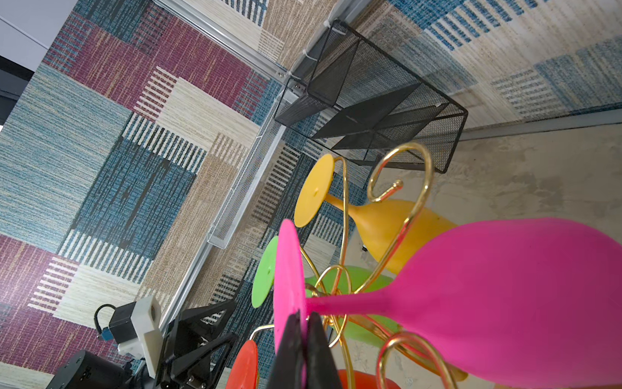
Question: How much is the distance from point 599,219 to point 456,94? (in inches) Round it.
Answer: 12in

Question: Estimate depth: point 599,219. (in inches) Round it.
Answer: The camera is 13in from point 599,219.

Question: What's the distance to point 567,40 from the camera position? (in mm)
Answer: That's 334mm.

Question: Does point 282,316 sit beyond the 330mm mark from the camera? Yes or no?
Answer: no

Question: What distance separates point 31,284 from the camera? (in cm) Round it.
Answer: 63cm, roughly.

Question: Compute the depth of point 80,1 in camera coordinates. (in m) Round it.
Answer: Depth: 0.60m.

